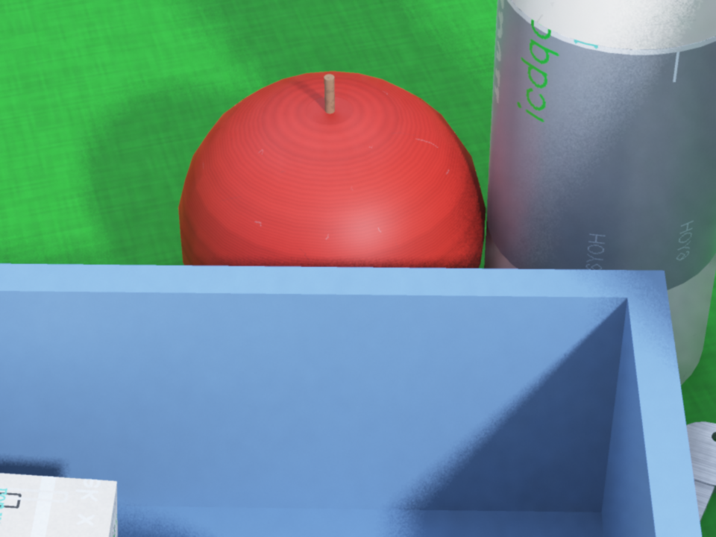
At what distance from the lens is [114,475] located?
463mm

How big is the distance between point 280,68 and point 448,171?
147mm

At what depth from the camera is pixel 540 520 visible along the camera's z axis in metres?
0.47

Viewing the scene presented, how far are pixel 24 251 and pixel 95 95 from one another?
0.242 ft

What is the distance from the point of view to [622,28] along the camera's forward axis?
0.42 metres

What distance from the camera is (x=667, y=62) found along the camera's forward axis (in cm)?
42.3

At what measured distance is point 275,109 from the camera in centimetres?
47.7

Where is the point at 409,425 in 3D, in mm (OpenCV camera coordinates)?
(12, 37, 449)

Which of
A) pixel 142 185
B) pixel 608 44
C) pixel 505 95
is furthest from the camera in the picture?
pixel 142 185

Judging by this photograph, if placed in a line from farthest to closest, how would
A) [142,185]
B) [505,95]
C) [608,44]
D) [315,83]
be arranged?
[142,185] → [315,83] → [505,95] → [608,44]

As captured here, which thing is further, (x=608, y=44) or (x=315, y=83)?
(x=315, y=83)

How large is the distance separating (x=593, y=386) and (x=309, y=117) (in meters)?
0.10

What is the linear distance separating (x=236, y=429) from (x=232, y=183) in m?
0.06

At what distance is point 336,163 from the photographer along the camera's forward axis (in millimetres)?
462

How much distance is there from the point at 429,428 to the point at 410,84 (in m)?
0.18

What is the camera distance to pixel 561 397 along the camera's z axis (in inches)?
17.38

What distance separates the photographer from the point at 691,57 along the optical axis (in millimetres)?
425

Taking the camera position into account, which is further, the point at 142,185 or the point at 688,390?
the point at 142,185

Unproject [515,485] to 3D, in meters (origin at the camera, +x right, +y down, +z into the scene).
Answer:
(0.038, 0.052, 0.462)

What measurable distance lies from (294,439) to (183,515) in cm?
3.7

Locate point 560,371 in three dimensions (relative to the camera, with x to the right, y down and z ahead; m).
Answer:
(0.046, 0.023, 0.436)

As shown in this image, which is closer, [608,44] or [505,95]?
[608,44]

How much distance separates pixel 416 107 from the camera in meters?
0.48
